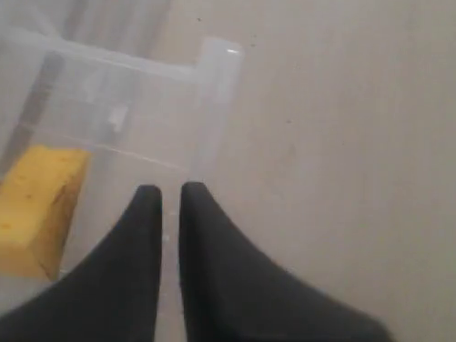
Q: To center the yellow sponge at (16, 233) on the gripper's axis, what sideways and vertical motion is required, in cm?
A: Left 6.8 cm; down 4.5 cm.
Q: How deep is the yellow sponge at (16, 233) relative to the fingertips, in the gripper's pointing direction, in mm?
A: 69 mm.
